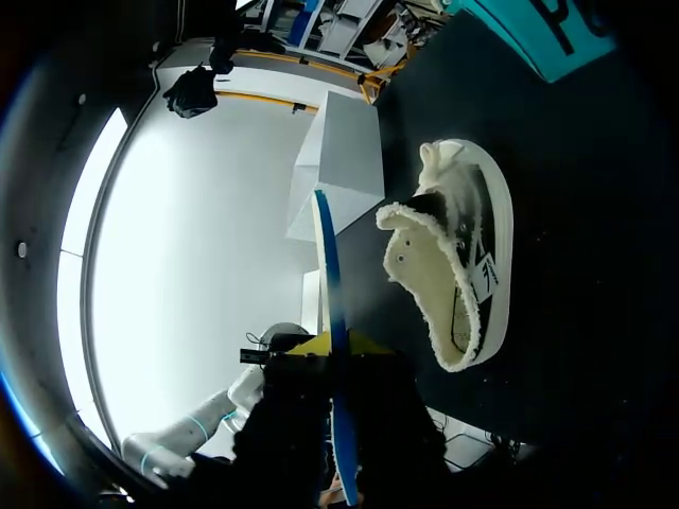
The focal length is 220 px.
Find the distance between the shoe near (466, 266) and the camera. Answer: About 0.15 m
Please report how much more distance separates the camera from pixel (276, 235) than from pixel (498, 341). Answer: About 1.37 m
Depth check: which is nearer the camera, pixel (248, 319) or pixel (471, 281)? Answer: Pixel (471, 281)
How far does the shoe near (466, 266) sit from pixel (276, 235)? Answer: About 1.50 m
